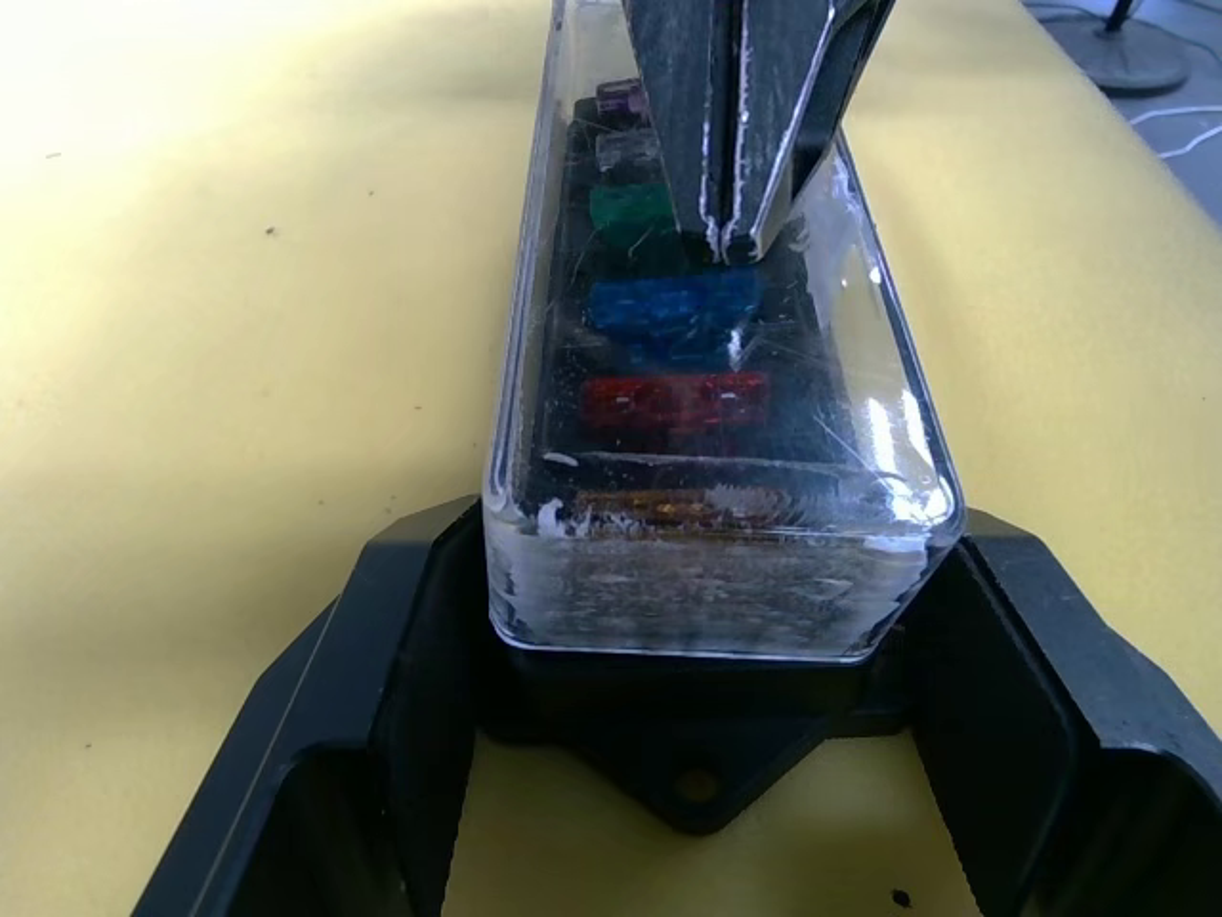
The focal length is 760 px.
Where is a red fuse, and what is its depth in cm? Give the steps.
Position in the image: (680, 405)
Edges: (581, 408), (766, 401)
Apparent size = sqrt((766 - 581)^2 + (408 - 401)^2) = 185 px
Actual size ≈ 1.7 cm
Depth = focal length * actual size / apparent size = 760 * 1.7 / 185 = 7.0 cm
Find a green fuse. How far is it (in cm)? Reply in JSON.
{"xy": [631, 214], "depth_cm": 8.0}
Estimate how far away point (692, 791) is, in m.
0.077
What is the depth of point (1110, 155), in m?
0.166
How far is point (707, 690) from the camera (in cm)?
7.5
